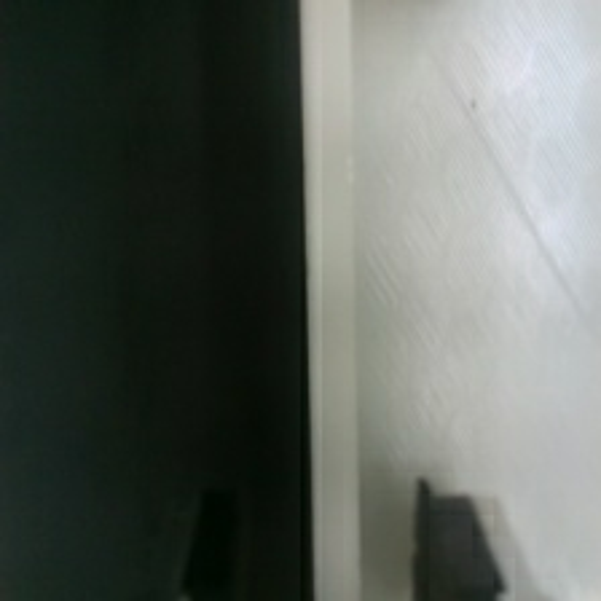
real distance point 586,143 to point 371,363: 0.05 metres.
point 269,387 distance from point 508,38: 0.06 metres.
point 371,363 depth estimate: 0.09 metres.
point 508,38 depth estimate: 0.09 metres.
point 224,315 distance from lens: 0.09 metres.
point 224,315–point 545,178 distance: 0.07 metres.
camera depth of point 374,398: 0.09 metres.
